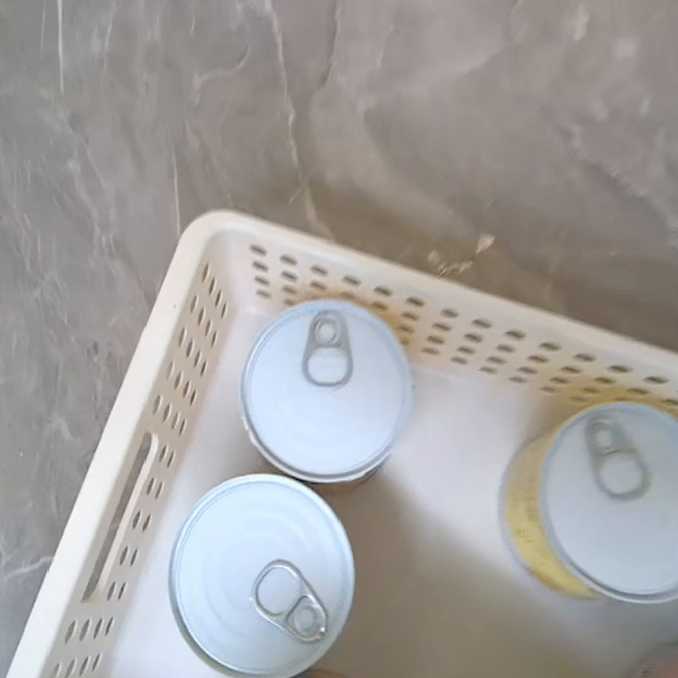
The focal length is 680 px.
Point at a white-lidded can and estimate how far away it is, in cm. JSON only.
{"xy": [325, 376], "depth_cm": 29.5}
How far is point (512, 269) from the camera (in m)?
0.366
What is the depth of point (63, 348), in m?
0.364
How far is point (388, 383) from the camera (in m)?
0.292
